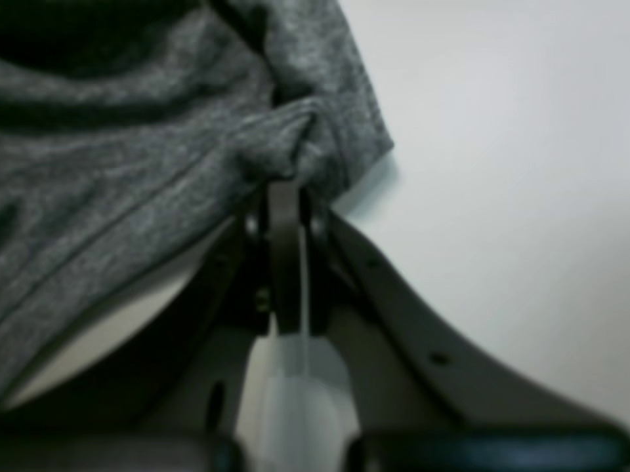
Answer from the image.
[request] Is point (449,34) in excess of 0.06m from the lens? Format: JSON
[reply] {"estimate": true}
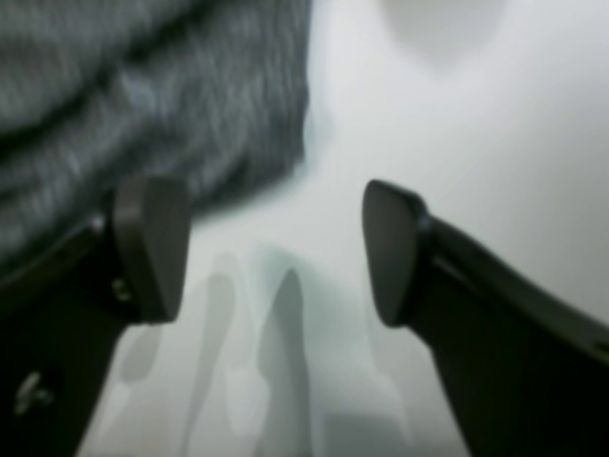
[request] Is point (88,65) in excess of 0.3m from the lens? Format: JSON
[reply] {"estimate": false}
